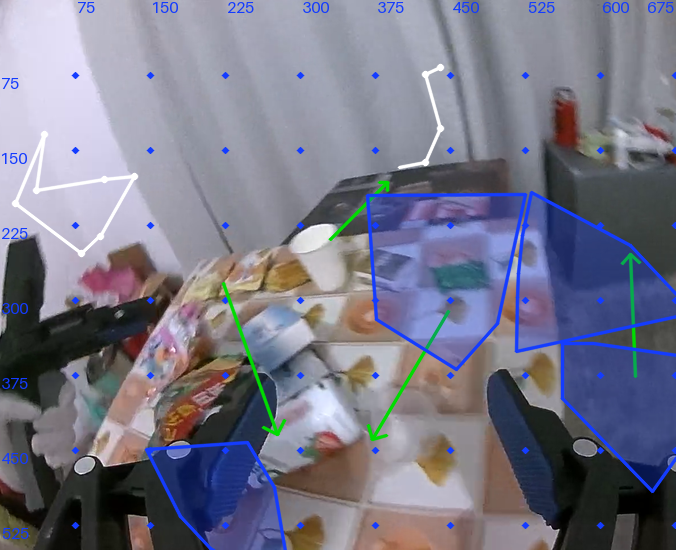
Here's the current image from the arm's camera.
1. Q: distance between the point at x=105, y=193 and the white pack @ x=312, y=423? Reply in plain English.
From the point at x=105, y=193 to the white pack @ x=312, y=423 it is 134.8 centimetres.
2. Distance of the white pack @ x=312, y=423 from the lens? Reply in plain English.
From the lens, the white pack @ x=312, y=423 is about 27.0 centimetres away.
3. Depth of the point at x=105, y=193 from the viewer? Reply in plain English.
The range from the camera to the point at x=105, y=193 is 115.0 centimetres.
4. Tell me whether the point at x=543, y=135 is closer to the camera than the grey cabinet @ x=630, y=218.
nope
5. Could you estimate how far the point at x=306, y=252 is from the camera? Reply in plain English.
The point at x=306, y=252 has a depth from the camera of 48.0 centimetres.
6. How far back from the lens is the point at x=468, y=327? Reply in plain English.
The point at x=468, y=327 is at a depth of 37.0 centimetres.
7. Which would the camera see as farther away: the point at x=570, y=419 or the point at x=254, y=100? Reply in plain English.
Ranking the point at x=570, y=419 and the point at x=254, y=100 by depth, the farther comes out as the point at x=254, y=100.
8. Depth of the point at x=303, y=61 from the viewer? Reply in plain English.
The z-distance from the camera to the point at x=303, y=61 is 100.3 centimetres.
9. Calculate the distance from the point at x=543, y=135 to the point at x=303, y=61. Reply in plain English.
The distance separating the point at x=543, y=135 and the point at x=303, y=61 is roughly 81.6 centimetres.
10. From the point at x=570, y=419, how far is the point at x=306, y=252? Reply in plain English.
Between the point at x=570, y=419 and the point at x=306, y=252, the distance is 68.2 centimetres.
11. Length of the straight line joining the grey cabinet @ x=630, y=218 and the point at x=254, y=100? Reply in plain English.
In the real scene, the grey cabinet @ x=630, y=218 and the point at x=254, y=100 are separated by 127.1 centimetres, point to point.
